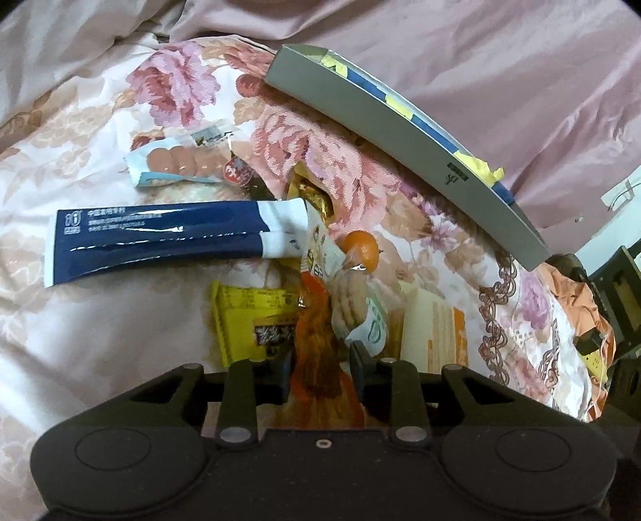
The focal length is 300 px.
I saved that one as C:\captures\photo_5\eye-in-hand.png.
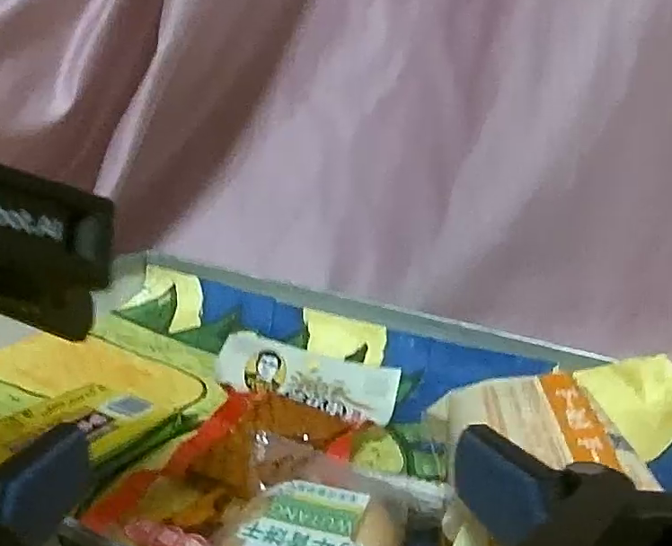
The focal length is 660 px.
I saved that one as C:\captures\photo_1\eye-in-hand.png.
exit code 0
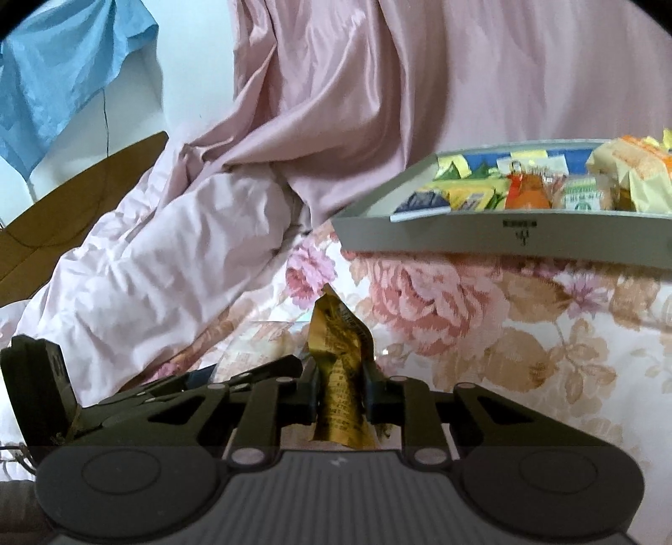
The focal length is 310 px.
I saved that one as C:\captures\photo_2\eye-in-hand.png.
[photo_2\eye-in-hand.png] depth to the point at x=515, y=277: 205 millimetres
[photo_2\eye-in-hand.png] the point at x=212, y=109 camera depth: 903 millimetres
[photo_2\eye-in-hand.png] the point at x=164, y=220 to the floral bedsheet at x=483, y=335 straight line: 396 millimetres
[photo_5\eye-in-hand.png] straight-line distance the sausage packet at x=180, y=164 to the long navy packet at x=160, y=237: 60 millimetres
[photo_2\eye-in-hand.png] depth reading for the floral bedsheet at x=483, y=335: 224 millimetres
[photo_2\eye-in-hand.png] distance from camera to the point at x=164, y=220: 362 millimetres
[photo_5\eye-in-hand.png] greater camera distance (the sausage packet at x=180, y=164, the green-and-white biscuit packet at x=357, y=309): the sausage packet
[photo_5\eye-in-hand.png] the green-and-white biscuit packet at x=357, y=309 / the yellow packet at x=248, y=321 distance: 58 millimetres
